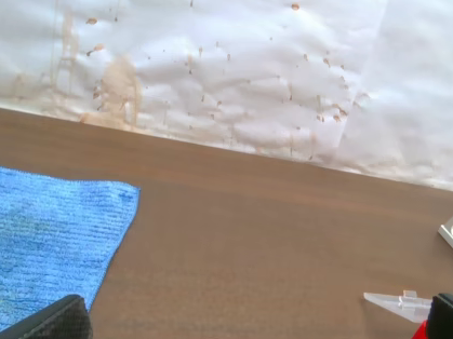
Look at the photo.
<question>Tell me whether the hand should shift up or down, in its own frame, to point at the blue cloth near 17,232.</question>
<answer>down</answer>
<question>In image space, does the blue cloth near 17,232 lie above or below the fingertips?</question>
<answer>above</answer>
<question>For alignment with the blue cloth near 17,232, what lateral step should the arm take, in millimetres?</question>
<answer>left: 231mm</answer>
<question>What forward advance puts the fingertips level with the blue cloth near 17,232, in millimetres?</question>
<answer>~188mm</answer>
